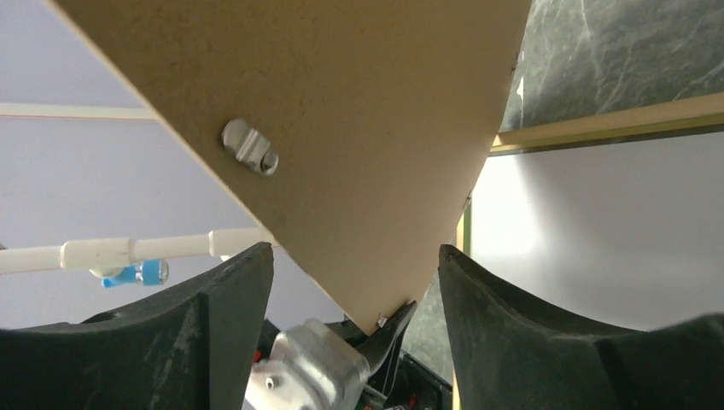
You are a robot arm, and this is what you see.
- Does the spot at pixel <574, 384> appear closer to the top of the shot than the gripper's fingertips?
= no
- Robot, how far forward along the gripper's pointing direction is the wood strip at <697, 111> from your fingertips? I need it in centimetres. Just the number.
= 13.7
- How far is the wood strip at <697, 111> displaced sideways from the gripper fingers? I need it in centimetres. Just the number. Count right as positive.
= +23.9
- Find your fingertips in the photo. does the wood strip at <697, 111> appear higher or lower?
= higher
